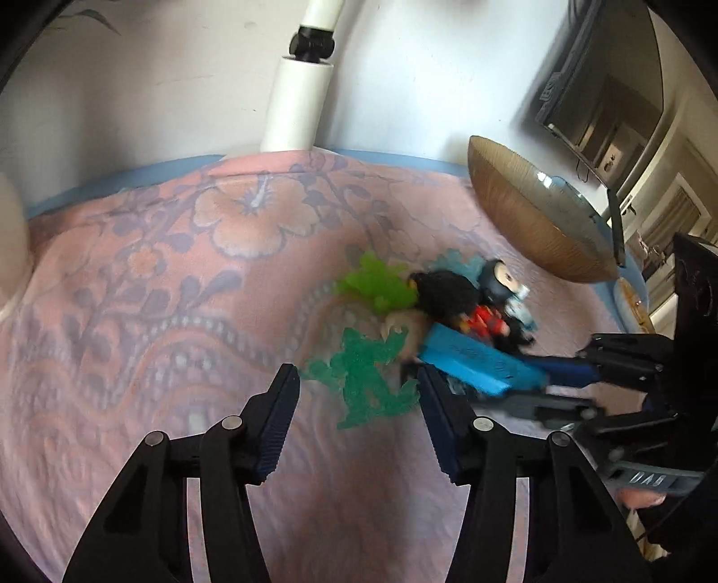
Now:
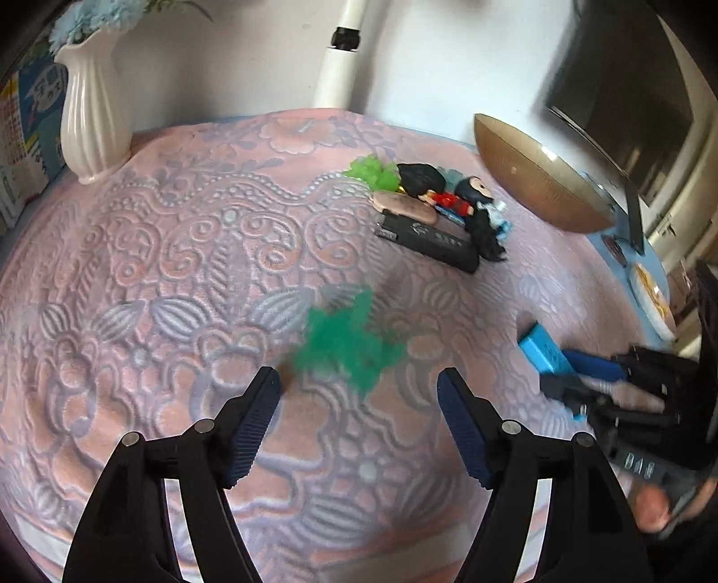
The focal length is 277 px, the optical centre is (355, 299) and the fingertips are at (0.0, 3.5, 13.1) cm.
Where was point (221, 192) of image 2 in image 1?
[166, 368]
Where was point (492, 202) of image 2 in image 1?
[517, 295]
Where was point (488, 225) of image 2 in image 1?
[520, 337]
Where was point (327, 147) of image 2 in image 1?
[301, 238]
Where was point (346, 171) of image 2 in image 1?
[337, 282]
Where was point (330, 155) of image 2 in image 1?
[309, 254]
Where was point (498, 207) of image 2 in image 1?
[520, 295]
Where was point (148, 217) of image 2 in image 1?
[84, 432]
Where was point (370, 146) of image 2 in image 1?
[358, 218]
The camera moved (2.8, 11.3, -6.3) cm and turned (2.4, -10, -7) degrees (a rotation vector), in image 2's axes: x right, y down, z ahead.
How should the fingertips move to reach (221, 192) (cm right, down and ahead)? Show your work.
In image 1: (166, 368)
Lens distortion: too large to triangulate
Depth by eye: about 18.7 cm
Right of the camera: about -10.5 cm
Down from the camera: about -8.4 cm
From the fingertips = (right, down, depth) - fingertips = (-10.5, -8.4, 18.7) - (0.0, 3.5, 13.1) = (-10.5, -11.9, 5.6) cm
Between the fingers? no
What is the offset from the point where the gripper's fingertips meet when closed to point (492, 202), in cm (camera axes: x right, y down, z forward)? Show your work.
In image 1: (517, 295)
Lens distortion: too large to triangulate
Depth by eye: about 22.9 cm
Right of the camera: about 12.9 cm
Down from the camera: about -9.2 cm
From the fingertips = (right, down, depth) - fingertips = (12.9, -9.2, 22.9) - (0.0, 3.5, 13.1) = (12.9, -12.7, 9.8) cm
Between the fingers? no
